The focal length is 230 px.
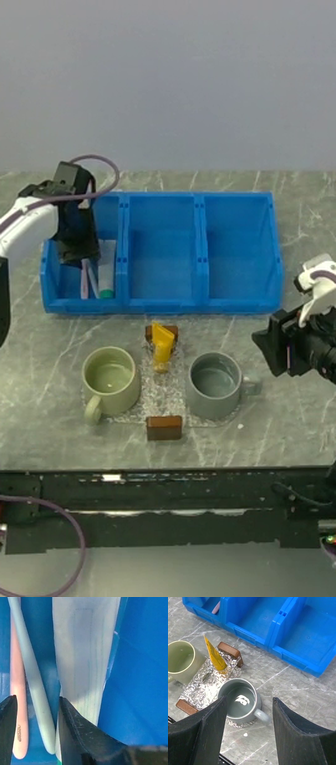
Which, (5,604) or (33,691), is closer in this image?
(5,604)

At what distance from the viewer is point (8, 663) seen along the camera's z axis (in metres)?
0.157

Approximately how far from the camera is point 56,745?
19.2cm

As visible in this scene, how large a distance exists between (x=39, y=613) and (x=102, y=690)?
0.071 meters

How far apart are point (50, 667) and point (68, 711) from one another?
0.207 feet

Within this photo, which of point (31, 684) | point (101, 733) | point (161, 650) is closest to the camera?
point (101, 733)

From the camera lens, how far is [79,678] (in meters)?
0.156

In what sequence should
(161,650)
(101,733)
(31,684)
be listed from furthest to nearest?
(31,684)
(161,650)
(101,733)

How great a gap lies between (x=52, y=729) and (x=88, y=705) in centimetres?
4.0

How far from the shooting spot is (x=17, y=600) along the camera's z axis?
0.132m

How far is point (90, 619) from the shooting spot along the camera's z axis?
0.463ft

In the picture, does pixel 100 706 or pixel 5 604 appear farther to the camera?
pixel 100 706

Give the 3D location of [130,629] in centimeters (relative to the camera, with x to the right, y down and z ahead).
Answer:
(3.0, -3.5, 15.8)

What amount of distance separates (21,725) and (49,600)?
9.9cm

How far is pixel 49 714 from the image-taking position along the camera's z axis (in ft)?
0.583

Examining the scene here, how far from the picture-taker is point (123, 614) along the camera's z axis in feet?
0.531

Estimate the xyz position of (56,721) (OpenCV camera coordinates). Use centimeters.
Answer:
(-2.4, 3.4, 19.0)

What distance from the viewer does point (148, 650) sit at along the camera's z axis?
5.63 inches

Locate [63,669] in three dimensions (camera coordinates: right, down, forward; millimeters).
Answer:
(-14, -8, 153)

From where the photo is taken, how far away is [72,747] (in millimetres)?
71

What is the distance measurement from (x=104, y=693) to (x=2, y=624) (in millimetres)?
94

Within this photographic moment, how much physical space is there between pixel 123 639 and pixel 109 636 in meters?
0.016
